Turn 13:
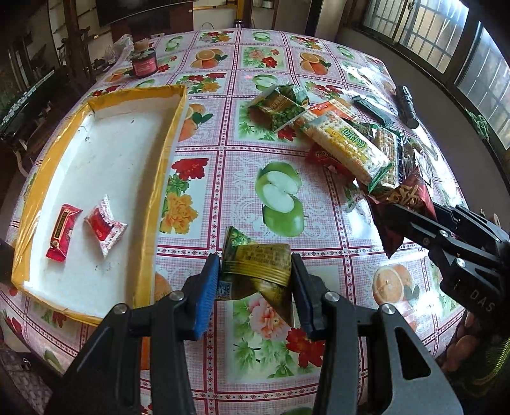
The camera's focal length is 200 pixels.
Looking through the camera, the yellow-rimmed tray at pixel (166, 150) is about 16 cm away.
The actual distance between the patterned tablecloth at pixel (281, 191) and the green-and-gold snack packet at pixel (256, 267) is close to 11 cm.
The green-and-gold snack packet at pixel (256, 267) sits 10 cm from the camera.
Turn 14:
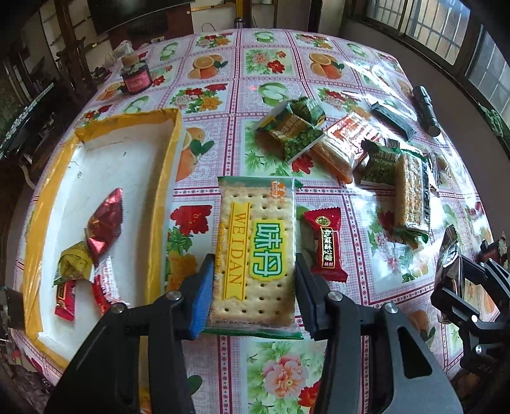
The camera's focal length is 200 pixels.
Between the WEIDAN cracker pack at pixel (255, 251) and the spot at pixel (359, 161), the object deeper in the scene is the spot at pixel (359, 161).
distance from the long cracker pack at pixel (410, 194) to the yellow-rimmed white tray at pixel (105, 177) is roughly 36 cm
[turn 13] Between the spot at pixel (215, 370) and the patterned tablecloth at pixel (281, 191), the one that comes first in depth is the spot at pixel (215, 370).
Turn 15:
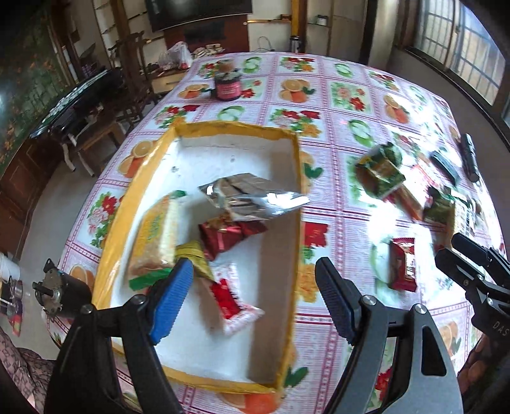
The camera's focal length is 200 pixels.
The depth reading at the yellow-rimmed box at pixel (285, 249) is 19 cm.
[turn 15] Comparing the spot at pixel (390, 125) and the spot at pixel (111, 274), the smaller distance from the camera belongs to the spot at pixel (111, 274).
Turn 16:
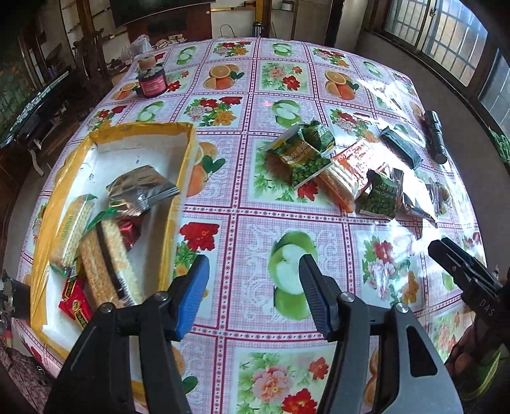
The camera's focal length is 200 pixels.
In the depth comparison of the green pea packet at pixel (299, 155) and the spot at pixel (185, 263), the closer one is the spot at pixel (185, 263).
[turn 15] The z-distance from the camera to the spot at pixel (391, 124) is 31 cm.
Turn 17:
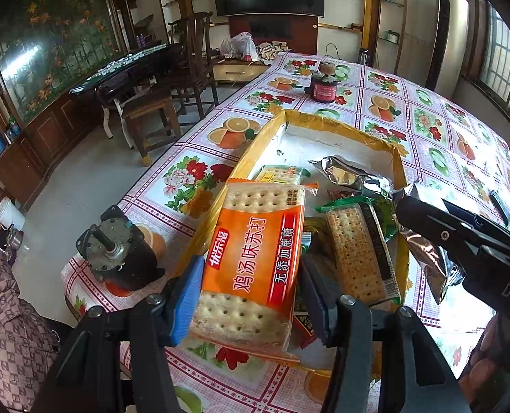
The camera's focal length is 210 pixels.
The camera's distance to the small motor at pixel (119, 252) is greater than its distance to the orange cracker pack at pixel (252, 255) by 3 cm.
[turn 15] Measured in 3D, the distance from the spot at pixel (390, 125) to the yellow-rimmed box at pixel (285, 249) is 35 cm.
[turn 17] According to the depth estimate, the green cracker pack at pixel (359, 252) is 15 cm from the camera.
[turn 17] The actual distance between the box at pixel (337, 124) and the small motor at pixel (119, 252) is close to 31 cm.
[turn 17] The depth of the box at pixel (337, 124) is 27 cm.
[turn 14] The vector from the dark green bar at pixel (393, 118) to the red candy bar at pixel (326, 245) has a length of 28 cm.
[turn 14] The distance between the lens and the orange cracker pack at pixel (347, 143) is 19 cm.
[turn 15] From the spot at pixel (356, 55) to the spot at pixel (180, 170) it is 227 cm.
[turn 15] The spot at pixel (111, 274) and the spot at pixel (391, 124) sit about 53 cm from each other.
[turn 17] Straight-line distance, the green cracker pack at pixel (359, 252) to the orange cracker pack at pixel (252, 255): 9 cm.
